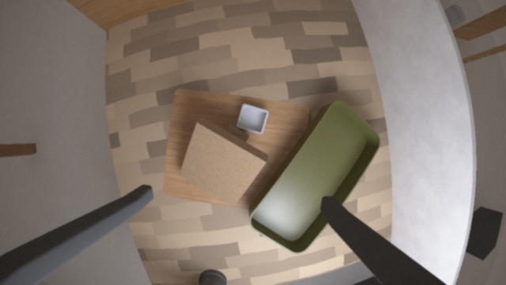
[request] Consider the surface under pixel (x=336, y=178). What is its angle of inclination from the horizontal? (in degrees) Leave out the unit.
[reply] 0
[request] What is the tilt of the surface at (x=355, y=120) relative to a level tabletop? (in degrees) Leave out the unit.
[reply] 89
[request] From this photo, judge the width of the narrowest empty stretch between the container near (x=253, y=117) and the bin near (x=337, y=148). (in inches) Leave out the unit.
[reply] 3.7
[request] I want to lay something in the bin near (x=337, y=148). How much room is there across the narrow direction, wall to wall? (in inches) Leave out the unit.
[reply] 7.1
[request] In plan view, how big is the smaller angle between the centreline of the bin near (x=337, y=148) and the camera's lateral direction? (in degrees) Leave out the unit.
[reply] 53
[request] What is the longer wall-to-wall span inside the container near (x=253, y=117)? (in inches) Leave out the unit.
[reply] 2.4
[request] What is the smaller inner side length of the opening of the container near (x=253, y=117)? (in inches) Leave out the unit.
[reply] 2.2
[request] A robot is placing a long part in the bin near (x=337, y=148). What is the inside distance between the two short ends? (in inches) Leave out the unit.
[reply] 15.3
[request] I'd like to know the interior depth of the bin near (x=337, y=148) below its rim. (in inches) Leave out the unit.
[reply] 2.8
